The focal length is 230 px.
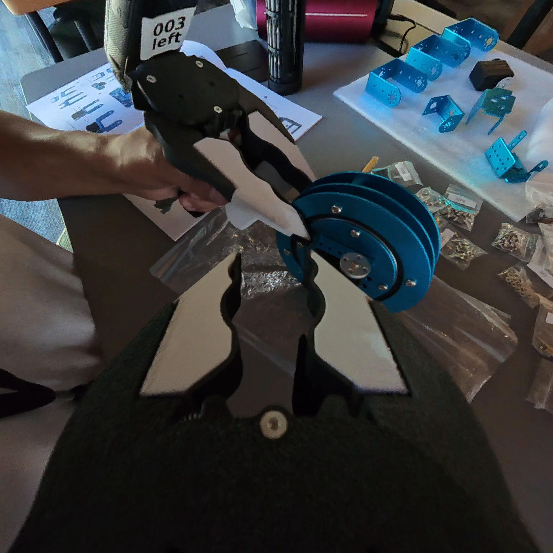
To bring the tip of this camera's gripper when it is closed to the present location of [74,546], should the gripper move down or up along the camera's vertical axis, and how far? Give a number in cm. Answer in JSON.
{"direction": "down", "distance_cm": 5.8}

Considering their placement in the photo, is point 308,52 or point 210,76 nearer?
point 210,76

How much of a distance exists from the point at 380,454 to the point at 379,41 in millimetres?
627

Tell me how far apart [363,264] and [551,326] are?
211mm

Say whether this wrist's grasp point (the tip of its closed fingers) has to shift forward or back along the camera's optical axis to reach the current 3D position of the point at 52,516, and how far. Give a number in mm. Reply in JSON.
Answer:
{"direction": "back", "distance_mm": 110}

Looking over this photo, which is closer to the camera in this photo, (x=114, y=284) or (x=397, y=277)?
(x=397, y=277)

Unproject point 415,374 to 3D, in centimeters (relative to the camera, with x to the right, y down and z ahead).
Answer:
(4.0, 2.8, 6.6)

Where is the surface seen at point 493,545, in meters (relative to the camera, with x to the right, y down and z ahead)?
(0.035, 0.043, 0.037)

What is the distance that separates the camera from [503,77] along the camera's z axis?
33.2cm

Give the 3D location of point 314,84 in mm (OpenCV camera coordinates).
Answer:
(62, -318, 385)

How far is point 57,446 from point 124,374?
0.060ft

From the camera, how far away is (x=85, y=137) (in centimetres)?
22.7

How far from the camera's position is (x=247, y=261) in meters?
0.259

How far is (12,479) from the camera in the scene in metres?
0.142

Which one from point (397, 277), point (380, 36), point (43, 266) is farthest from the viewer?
point (380, 36)

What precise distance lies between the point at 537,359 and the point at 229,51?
0.630 metres

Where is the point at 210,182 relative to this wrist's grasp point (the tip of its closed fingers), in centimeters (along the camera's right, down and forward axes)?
(-4.3, -4.7, 0.1)

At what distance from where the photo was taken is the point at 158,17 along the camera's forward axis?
0.436ft

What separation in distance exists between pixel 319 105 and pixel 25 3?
2.844 ft

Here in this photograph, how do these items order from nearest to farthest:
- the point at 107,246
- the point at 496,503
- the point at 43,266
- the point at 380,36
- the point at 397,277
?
the point at 496,503 < the point at 397,277 < the point at 43,266 < the point at 107,246 < the point at 380,36

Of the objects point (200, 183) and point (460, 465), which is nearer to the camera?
point (460, 465)

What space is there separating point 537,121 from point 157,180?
486mm

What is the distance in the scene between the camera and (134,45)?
0.143 metres

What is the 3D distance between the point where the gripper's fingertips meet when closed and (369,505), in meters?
0.126

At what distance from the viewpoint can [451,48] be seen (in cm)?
36.5

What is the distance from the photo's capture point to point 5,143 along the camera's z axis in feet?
0.806

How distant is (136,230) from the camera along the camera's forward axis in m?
0.284
